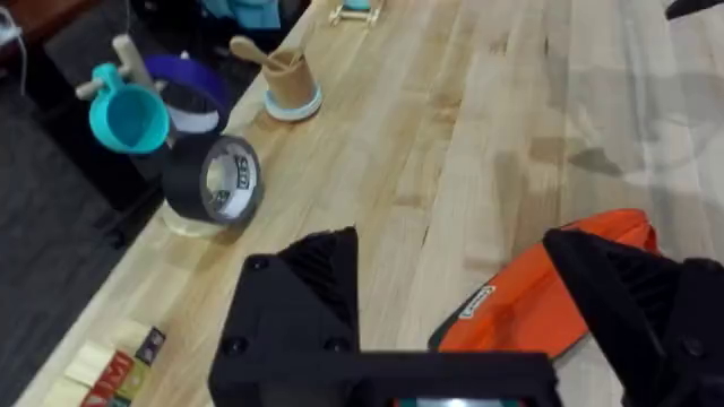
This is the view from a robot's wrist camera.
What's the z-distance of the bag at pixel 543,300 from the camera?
Its depth is about 32.8 centimeters.
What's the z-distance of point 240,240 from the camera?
Its depth is about 46.3 centimeters.
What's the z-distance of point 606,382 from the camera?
Its depth is about 34.9 centimeters.
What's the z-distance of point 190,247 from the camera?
Its depth is about 46.1 centimeters.
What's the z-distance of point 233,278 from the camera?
Its depth is about 43.4 centimeters.
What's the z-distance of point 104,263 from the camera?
Its depth is about 147.6 centimeters.
